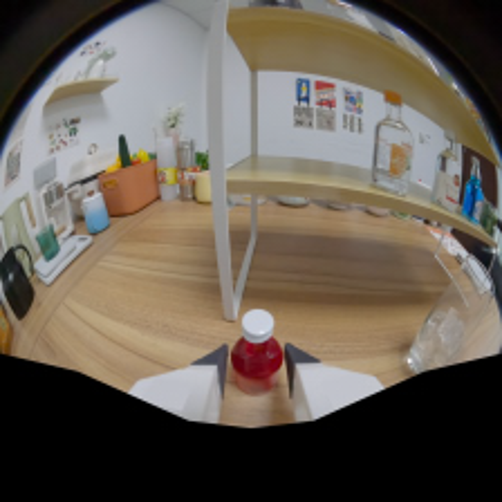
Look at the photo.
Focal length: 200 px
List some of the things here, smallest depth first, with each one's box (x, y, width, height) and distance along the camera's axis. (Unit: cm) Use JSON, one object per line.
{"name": "clear bottle with orange cap", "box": [372, 90, 40, 105], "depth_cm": 10.4}
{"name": "small wooden wall shelf", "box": [226, 157, 269, 90], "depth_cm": 14.3}
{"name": "orange storage basket", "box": [99, 159, 60, 56], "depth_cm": 47.0}
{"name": "yellow plant pot", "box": [195, 170, 16, 34], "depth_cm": 52.0}

